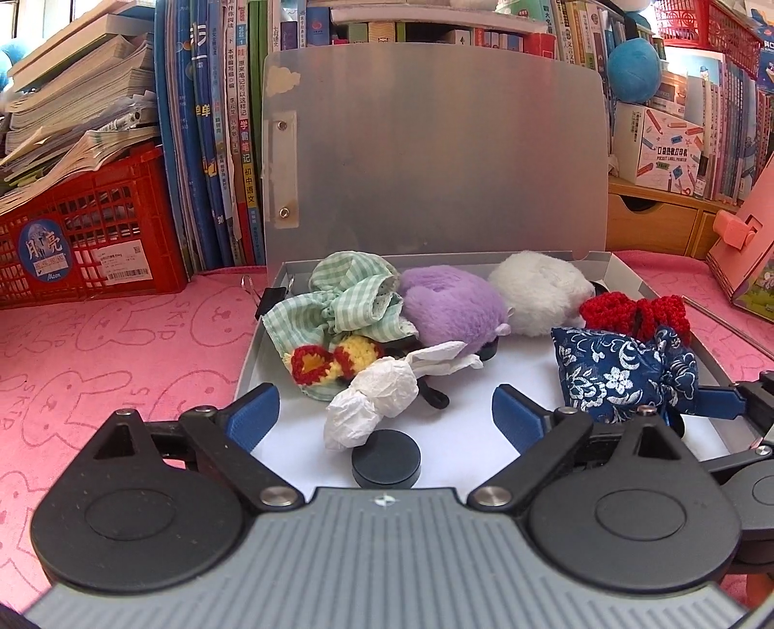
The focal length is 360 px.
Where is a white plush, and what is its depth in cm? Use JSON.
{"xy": [541, 289], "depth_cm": 23.6}
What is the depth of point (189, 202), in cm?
28.9
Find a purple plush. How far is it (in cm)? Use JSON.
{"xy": [450, 304], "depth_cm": 19.9}
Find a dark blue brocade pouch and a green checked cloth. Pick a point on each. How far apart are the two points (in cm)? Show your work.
Dark blue brocade pouch: pixel (608, 372), depth ≈ 17.7 cm
Green checked cloth: pixel (350, 298), depth ≈ 19.8 cm
Difference in the image plane ≈ 15.3 cm
Depth difference = 19.8 - 17.7 = 2.1 cm
Straight-line distance = √(difference in the image plane² + depth difference²) = √(15.3² + 2.1²) = 15.4 cm
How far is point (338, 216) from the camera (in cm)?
29.1
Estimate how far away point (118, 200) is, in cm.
25.5
